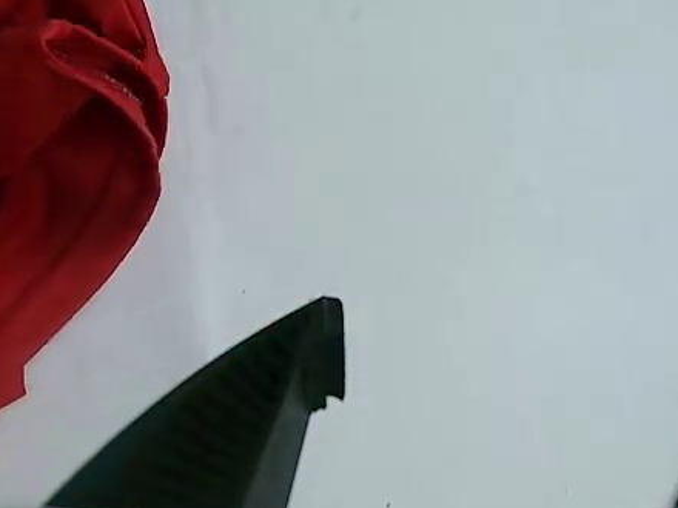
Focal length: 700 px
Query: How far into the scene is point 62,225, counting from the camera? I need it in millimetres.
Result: 259 mm
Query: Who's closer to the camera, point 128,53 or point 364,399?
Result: Point 128,53
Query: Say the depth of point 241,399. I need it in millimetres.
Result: 105 mm
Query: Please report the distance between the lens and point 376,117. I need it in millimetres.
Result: 282 mm
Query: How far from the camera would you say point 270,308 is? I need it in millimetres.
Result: 282 mm
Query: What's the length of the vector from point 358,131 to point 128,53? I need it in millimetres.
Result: 92 mm
